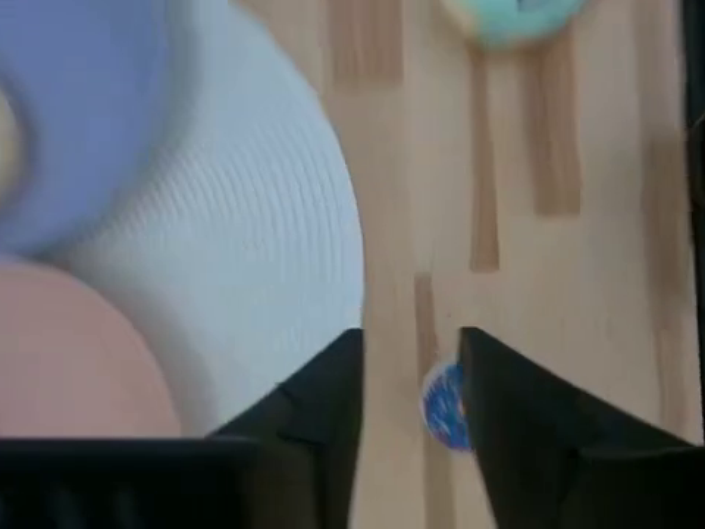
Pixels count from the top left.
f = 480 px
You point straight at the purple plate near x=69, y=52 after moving 17.1 cm to the left and 7.9 cm up.
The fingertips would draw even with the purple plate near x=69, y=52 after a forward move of 17.7 cm.
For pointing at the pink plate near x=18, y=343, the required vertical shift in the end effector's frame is down.
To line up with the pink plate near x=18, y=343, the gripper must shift left.
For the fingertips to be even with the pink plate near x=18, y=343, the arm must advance 12.4 cm.
